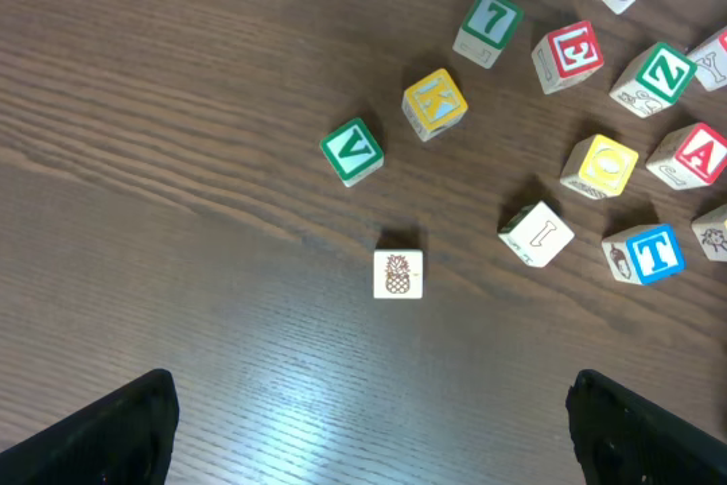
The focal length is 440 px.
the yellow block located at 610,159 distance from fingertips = 245 mm.
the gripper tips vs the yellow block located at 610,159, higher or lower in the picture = Lower.
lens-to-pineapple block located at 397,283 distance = 272 mm.
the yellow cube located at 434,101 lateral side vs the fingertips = Right.
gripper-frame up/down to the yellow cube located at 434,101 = Up 32 mm.
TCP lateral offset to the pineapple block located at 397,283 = Right 18 mm.
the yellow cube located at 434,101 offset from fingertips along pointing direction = 211 mm.
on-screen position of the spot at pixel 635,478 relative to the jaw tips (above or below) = Below.
